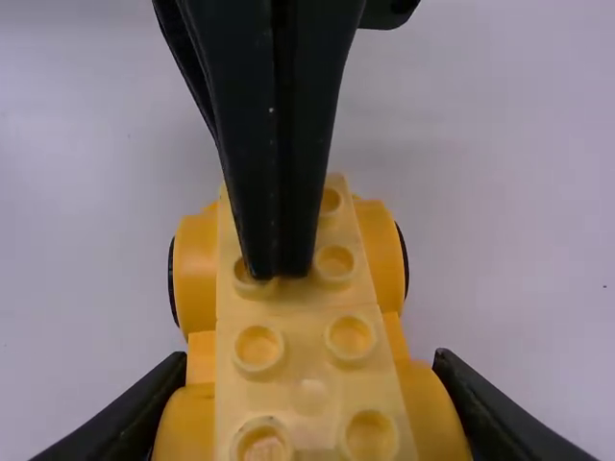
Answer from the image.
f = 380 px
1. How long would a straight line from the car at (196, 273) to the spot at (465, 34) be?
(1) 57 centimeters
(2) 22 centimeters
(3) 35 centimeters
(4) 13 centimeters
(2) 22 centimeters
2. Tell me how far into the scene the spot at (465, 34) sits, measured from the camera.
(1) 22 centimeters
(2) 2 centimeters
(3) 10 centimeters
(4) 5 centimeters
(1) 22 centimeters
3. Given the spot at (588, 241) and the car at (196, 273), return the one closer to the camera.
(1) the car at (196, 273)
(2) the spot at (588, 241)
(1) the car at (196, 273)
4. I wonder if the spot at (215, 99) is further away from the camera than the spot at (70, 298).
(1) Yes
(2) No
(2) No
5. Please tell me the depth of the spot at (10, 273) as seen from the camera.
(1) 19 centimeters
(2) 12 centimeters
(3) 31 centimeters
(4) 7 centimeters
(2) 12 centimeters
